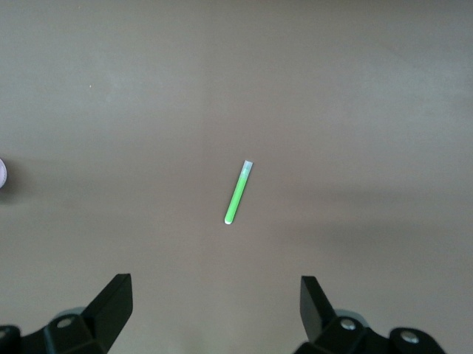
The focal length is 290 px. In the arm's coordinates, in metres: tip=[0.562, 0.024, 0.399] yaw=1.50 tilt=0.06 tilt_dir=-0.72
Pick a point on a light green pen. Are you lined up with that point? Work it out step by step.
Light green pen: pixel (247, 166)
Where the gripper would land: (237, 175)
Offset right in the image ≈ 0.019 m
Offset up in the image ≈ 0.019 m
Image right, in the arm's axes = (cos(yaw), sin(yaw)) = (cos(1.50), sin(1.50)) = (0.071, 0.997)
Image up, in the arm's axes = (-sin(yaw), cos(yaw)) = (-0.997, 0.071)
Move = offset right × image right + offset up × image up = 0.019 × (0.071, 0.997) + 0.019 × (-0.997, 0.071) = (-0.018, 0.020) m
New position = tip + move = (0.562, 0.024) + (-0.018, 0.020) = (0.544, 0.044) m
Distance to move = √((-0.018)² + 0.020²) = 0.027 m
Lined up (within 0.02 m)? 0.027 ≥ 0.02, so no
